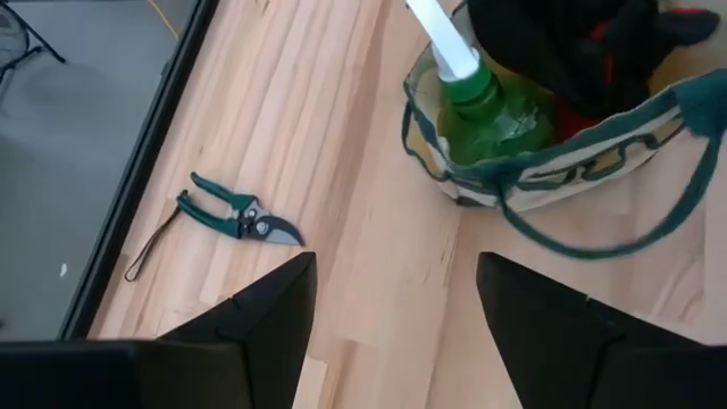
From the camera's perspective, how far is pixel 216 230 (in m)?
0.397

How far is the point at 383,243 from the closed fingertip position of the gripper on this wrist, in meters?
0.245

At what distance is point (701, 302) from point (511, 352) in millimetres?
290

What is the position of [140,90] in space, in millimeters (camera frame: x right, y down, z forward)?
(-1110, -576, 1789)

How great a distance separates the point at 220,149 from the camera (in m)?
0.442

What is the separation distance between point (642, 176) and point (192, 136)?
0.481m

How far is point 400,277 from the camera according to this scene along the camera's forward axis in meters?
0.341

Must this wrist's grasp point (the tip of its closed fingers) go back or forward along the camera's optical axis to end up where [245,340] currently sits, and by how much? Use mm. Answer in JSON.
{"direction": "back", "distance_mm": 49}

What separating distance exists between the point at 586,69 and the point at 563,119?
40 mm

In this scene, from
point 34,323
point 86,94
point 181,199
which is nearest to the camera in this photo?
point 181,199

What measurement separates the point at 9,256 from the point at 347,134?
6.909 feet

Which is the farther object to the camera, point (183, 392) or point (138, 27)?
point (138, 27)

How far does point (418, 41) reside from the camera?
1.341 feet

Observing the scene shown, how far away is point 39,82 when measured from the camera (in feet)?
6.666

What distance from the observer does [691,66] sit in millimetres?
218

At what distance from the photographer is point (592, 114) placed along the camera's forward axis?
0.253 m

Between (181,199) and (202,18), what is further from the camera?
(202,18)

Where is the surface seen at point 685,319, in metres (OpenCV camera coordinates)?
(0.240, 0.084, 0.274)

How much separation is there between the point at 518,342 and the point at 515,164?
0.428ft

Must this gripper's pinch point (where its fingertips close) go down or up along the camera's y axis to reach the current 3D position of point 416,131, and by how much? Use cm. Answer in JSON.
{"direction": "up", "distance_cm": 7.0}

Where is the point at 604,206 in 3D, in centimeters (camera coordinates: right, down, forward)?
(20.3, -0.1, 31.0)

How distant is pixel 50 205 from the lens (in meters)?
1.726

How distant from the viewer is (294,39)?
460mm

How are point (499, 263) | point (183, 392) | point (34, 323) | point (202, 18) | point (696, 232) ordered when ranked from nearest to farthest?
point (183, 392) < point (499, 263) < point (696, 232) < point (202, 18) < point (34, 323)

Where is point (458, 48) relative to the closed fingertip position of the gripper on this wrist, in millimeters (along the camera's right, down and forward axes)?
(40, -107, 92)

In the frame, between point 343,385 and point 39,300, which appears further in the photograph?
point 39,300

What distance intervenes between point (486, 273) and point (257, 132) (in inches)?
15.23
